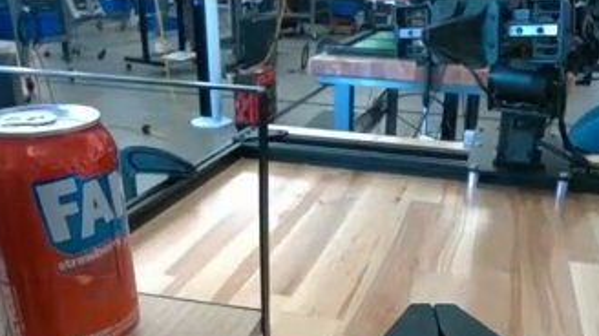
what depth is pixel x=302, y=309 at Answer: 447 mm
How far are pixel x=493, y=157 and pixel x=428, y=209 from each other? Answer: 155 mm
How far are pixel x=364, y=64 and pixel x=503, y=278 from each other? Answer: 1370 mm
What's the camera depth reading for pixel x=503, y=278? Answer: 486 mm
